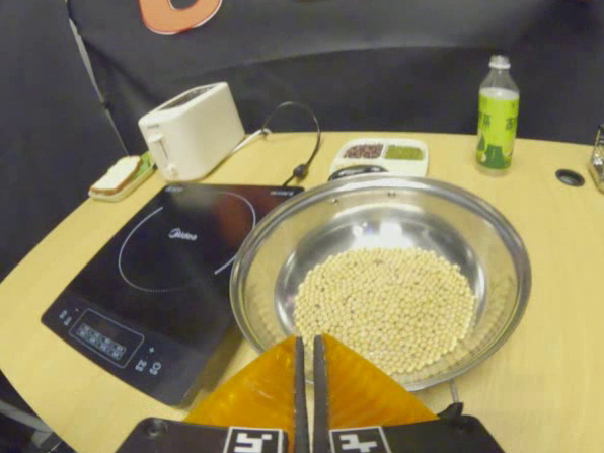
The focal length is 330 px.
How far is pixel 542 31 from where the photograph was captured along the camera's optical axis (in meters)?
0.442

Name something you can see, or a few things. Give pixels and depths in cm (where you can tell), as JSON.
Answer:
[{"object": "white toaster", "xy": [191, 128], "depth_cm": 58.6}, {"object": "pot", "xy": [379, 287], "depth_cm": 34.0}, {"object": "small divided dish", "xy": [379, 155], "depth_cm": 57.5}, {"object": "slice", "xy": [120, 176], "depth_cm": 66.7}, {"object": "black cable", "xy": [300, 171]}, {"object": "green bottle", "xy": [497, 115], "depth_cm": 40.7}]

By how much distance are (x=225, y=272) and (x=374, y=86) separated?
1.990ft

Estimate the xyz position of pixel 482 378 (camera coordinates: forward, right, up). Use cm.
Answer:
(23.9, 16.7, -16.3)

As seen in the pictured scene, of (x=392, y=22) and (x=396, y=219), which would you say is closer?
(x=396, y=219)

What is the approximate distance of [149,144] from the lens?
59.4 centimetres

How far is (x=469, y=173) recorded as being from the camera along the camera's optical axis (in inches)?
19.68

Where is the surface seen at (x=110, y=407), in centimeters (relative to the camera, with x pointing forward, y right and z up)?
(26.8, -21.6, -23.7)

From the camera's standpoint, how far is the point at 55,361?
0.320 meters

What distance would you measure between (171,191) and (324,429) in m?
0.515

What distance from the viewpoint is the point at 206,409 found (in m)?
0.087

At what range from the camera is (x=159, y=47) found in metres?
0.715

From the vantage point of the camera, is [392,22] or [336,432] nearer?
[336,432]

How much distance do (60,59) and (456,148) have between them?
1175 millimetres

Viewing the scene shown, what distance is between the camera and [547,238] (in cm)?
34.7

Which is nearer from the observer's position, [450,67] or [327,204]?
[327,204]

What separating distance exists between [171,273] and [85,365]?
19.5cm

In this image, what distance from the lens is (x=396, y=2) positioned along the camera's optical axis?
1.740 feet
